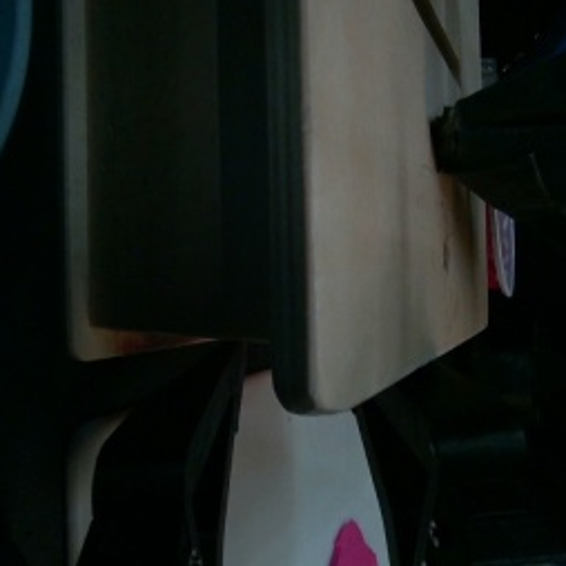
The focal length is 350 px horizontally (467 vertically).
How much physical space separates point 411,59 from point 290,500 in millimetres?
192

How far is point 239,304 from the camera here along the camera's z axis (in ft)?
0.230

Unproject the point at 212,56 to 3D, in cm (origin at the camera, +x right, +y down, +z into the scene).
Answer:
(-1.5, -3.7, 7.6)

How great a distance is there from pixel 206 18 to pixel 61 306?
8.9 cm

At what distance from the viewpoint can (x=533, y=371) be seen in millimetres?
499

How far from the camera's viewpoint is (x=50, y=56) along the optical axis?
0.122 meters

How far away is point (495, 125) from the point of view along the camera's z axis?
0.091m

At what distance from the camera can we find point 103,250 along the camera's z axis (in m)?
0.115

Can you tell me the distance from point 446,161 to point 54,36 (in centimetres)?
13.6

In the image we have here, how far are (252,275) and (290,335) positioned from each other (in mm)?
18

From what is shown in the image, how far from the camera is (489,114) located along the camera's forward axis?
0.303 ft

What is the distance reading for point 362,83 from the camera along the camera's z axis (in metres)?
0.066

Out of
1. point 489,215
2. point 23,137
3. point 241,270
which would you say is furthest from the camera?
point 489,215

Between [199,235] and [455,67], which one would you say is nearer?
[199,235]

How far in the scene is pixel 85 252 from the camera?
0.121m

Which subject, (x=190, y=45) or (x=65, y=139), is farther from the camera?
(x=65, y=139)

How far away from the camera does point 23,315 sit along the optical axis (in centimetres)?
11.4

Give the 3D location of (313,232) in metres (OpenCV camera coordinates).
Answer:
(0.004, -0.006, 0.052)

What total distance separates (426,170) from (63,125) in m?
0.122

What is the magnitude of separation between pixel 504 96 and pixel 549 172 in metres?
0.019

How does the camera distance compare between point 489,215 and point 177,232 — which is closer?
point 177,232

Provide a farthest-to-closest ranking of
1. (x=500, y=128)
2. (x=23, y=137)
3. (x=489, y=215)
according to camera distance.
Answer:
(x=489, y=215), (x=23, y=137), (x=500, y=128)

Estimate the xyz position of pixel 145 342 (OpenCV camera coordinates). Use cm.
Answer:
(-5.3, 1.7, 13.6)
